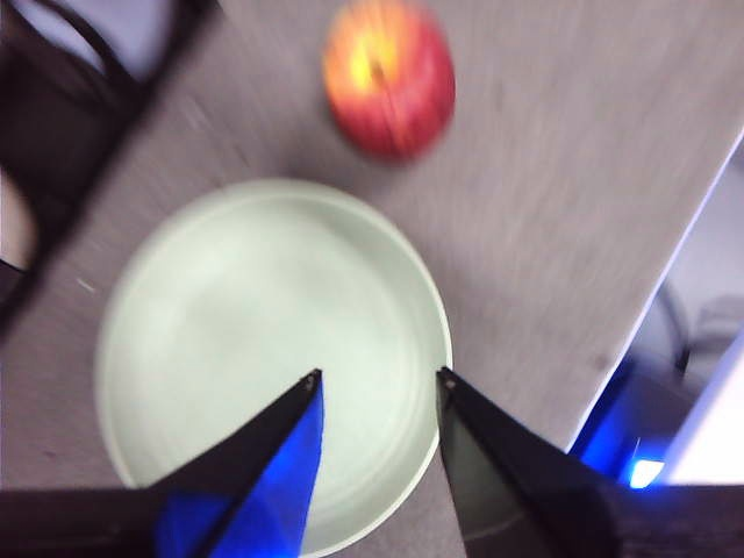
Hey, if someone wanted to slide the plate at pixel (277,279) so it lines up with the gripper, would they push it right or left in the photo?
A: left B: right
B
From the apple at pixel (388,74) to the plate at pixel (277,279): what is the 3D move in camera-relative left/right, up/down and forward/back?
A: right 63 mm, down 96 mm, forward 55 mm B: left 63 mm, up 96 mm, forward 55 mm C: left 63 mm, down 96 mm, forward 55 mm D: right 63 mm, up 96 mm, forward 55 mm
C
